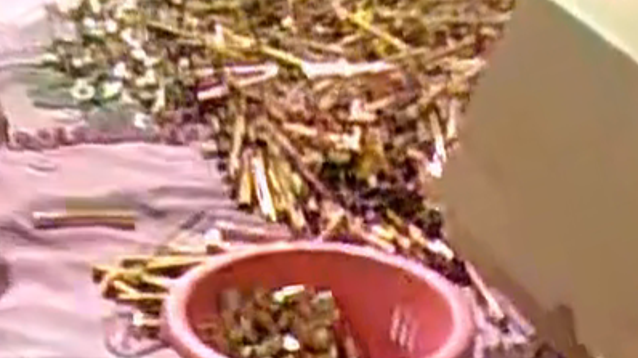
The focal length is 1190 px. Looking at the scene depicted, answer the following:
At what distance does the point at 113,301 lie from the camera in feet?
2.821

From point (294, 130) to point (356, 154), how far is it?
6.4 cm

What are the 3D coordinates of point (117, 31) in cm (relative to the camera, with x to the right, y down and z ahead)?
(-21.4, -15.7, 125.7)

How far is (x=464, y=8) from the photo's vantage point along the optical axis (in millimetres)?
1435

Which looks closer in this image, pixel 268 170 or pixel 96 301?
pixel 96 301

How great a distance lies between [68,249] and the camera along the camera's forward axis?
36.79 inches

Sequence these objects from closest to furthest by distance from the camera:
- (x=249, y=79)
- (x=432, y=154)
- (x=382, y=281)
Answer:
1. (x=382, y=281)
2. (x=432, y=154)
3. (x=249, y=79)

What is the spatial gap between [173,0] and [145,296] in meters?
0.468

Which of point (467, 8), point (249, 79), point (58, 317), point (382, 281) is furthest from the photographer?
point (467, 8)

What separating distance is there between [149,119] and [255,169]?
0.550 ft

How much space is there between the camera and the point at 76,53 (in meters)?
1.203

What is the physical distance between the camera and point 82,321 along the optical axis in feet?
2.763

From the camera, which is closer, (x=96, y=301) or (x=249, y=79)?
(x=96, y=301)

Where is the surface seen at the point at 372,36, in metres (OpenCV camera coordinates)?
(0.056, -0.151, 1.266)

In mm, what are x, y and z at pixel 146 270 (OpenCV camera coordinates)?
(-129, 68, 883)

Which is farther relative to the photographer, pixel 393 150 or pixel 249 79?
pixel 249 79

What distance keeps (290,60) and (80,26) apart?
0.251 meters

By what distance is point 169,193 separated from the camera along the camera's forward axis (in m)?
1.025

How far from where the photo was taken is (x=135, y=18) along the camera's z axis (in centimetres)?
124.5

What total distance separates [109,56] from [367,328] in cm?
57.8

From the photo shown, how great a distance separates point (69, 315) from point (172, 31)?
0.447m

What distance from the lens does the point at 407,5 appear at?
141.0cm

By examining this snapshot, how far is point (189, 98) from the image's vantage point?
3.841ft
